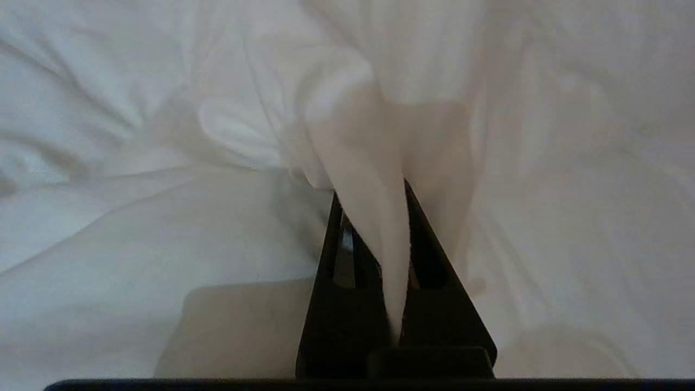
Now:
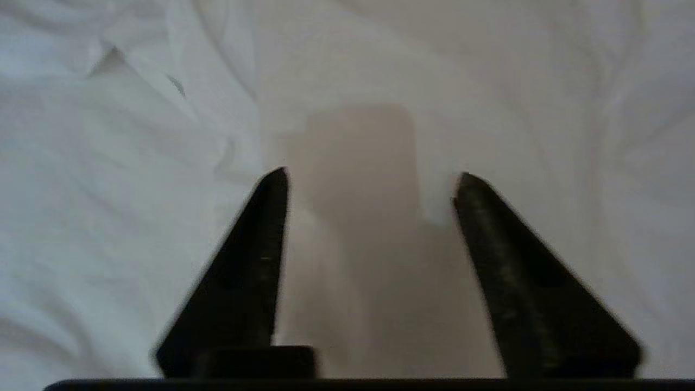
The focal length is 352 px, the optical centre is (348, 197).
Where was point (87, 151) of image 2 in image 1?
out of view
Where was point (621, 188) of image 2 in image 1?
out of view
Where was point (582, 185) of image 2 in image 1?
out of view
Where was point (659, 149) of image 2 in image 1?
out of view
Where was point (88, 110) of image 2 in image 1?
out of view
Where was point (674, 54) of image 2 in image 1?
out of view
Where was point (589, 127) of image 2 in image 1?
out of view
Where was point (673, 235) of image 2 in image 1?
[588, 16]
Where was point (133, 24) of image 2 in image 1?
out of view
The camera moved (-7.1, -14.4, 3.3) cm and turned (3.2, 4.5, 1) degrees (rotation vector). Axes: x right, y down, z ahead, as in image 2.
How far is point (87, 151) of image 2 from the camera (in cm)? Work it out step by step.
Same point in image 1: out of view, so can't triangulate
Estimated depth ~ 19.8 cm
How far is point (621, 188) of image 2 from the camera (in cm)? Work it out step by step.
Same point in image 1: out of view, so can't triangulate
Estimated depth ~ 23.4 cm
